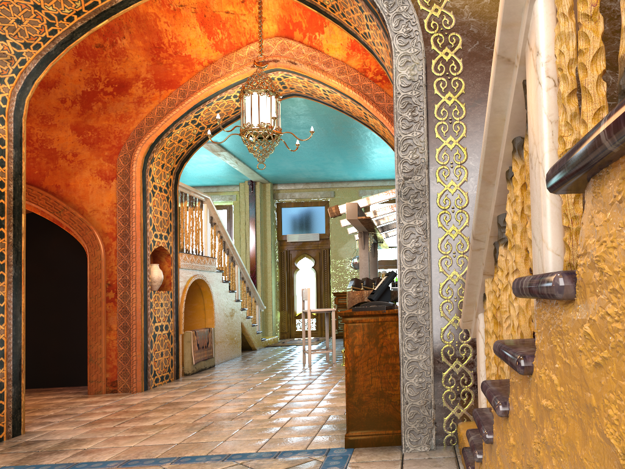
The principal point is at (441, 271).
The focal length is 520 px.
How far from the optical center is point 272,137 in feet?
20.0

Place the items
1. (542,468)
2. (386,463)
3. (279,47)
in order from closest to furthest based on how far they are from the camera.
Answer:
(542,468), (386,463), (279,47)

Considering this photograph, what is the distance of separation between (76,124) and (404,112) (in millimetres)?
5687

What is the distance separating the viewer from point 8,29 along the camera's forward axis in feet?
14.5

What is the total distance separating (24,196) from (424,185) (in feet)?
13.1

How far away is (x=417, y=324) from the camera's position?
3839mm

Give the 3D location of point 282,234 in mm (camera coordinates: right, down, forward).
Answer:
(-4504, -1066, 14990)

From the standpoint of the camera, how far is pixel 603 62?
1.04 m

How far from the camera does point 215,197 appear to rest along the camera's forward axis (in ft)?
48.3

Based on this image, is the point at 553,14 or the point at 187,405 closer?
the point at 553,14

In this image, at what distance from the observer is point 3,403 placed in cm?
465

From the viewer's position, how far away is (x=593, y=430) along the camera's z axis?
82 centimetres

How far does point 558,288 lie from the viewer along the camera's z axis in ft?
2.98

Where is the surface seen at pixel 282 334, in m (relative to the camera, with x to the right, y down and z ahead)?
(-4.40, 1.80, 14.85)

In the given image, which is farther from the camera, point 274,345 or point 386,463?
point 274,345

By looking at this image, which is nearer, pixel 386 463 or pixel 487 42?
pixel 386 463

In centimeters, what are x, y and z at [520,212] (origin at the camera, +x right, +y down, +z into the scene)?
(27, -20, 175)

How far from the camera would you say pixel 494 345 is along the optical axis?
5.45ft

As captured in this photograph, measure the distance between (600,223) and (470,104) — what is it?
11.4 ft

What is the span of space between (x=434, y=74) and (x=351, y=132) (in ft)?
22.2

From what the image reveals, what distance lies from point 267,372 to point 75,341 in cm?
280

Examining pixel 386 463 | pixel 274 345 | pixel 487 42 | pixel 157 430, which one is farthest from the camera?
pixel 274 345

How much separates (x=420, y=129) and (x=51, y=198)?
590 cm
